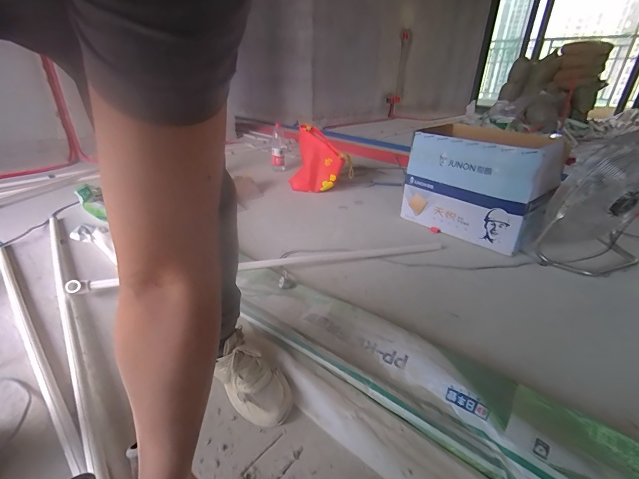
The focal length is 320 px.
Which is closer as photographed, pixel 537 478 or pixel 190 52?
pixel 190 52

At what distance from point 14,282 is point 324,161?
4.591ft

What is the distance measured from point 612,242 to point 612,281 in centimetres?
31.0

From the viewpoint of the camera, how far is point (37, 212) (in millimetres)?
1650

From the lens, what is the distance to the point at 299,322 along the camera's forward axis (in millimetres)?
819

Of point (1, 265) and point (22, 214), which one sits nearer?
point (1, 265)

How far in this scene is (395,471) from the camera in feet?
1.751

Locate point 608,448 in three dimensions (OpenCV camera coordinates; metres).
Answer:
(0.508, 0.367, 0.558)

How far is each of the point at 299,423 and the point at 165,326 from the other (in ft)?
1.591

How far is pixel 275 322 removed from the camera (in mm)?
803

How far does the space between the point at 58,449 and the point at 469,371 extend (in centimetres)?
80.3

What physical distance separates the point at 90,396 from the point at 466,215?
4.347 feet

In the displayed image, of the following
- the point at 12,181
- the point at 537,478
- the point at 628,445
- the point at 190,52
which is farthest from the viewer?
the point at 12,181

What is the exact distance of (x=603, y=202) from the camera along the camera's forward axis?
112.1 centimetres

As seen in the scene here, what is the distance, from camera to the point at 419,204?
1.474 metres

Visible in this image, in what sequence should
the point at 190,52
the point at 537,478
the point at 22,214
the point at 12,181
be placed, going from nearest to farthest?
the point at 190,52 < the point at 537,478 < the point at 22,214 < the point at 12,181

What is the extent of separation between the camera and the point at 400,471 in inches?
20.89

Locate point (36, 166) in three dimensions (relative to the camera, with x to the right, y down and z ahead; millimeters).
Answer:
(-1964, -506, 2208)

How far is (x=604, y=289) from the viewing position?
43.00 inches

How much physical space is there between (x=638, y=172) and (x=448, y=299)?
73.4cm

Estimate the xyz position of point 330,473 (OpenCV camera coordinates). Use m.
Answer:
(0.020, 0.409, 0.555)

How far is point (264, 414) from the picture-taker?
619 millimetres

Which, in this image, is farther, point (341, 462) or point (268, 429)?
point (268, 429)
